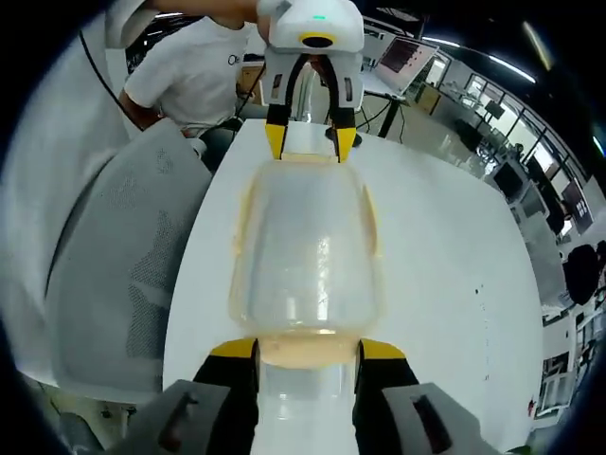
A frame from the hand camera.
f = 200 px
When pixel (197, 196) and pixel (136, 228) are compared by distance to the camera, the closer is pixel (136, 228).
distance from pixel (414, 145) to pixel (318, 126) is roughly 95.1 inches
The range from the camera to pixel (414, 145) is 86.2 inches.
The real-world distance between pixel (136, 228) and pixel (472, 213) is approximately 31.6 inches.
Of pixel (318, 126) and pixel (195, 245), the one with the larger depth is pixel (318, 126).
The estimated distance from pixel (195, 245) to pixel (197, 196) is 4.3 inches.
